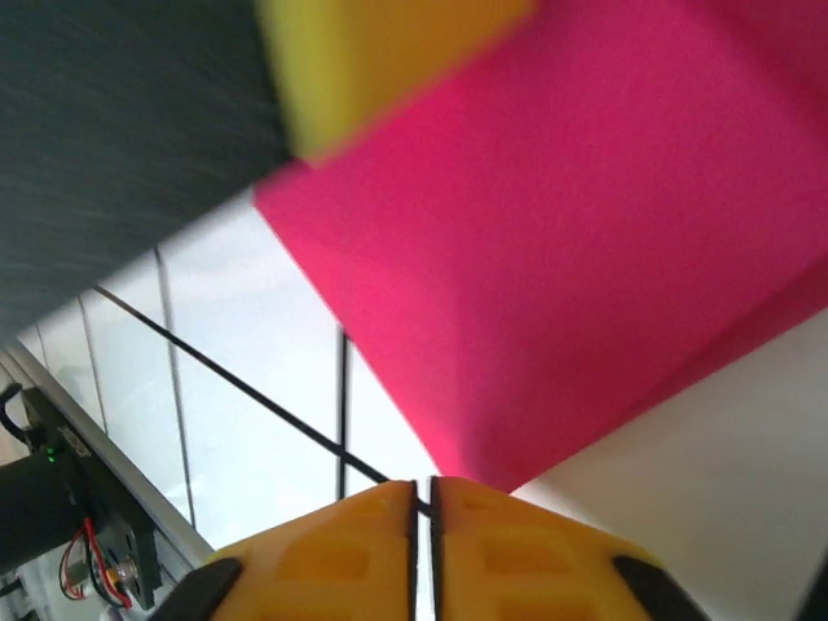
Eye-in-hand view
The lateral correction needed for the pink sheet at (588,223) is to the right.
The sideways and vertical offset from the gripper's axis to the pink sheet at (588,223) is 0.025 meters to the right and 0.050 meters up.
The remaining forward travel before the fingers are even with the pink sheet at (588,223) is 0.010 meters.
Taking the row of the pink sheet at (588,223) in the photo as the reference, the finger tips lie below it.
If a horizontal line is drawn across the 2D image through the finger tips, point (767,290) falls above it.
